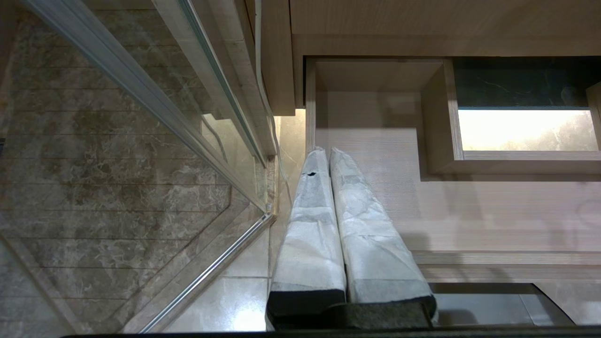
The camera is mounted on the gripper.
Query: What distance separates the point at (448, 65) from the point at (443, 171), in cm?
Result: 20.1cm
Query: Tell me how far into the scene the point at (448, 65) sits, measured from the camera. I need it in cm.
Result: 55.8cm
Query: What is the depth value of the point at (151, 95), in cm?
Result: 20.4cm
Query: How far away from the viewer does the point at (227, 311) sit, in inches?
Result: 31.7in
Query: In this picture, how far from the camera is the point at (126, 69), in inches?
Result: 7.0in
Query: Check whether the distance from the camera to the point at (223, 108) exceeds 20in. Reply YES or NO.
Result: NO
